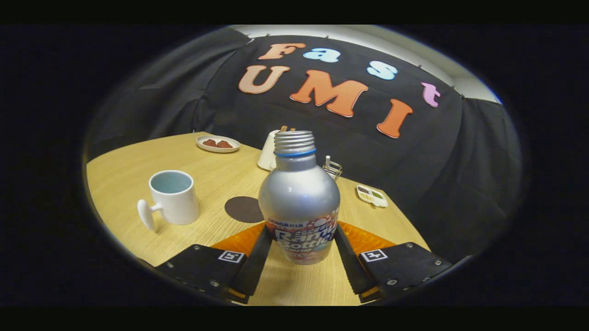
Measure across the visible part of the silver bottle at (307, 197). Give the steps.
Real size ≈ 6.1 cm
Edge pixels: (259, 190), (339, 203)
Size in pixels = √((339 − 259)² + (203 − 190)²) = 81 px
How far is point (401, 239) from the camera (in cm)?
36.9
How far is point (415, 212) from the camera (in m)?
0.830
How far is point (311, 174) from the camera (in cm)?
10.2
